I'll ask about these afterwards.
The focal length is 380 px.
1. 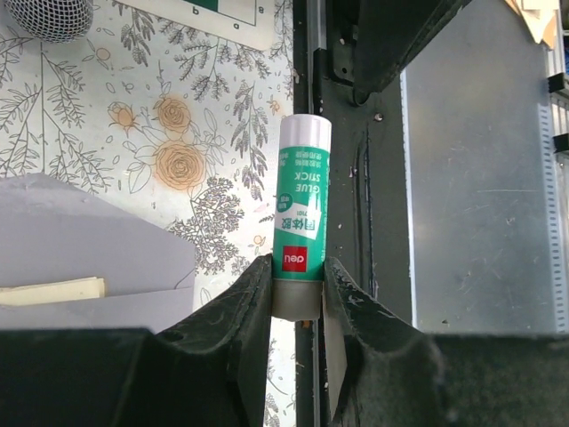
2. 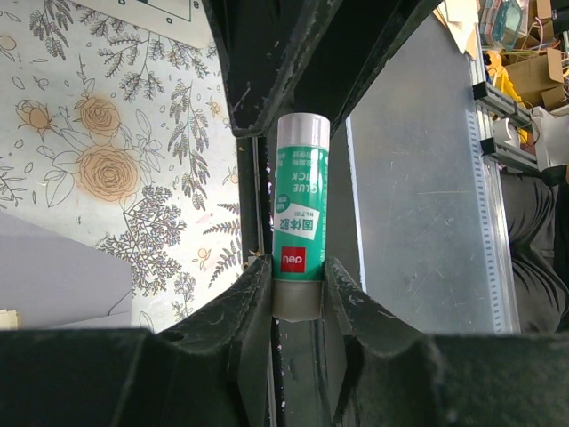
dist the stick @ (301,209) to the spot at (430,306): 44.8 cm
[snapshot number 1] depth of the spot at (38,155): 26.5 cm
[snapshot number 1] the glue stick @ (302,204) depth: 13.5 cm
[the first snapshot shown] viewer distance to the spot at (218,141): 33.1 cm
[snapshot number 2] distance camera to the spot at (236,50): 12.2 cm
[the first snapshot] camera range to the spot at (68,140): 27.4 cm
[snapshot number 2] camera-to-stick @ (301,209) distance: 12.7 cm
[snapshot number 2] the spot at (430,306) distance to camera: 51.0 cm
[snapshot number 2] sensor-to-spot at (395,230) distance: 48.3 cm
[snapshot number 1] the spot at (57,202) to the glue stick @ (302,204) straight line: 20.5 cm
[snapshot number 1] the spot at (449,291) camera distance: 46.2 cm
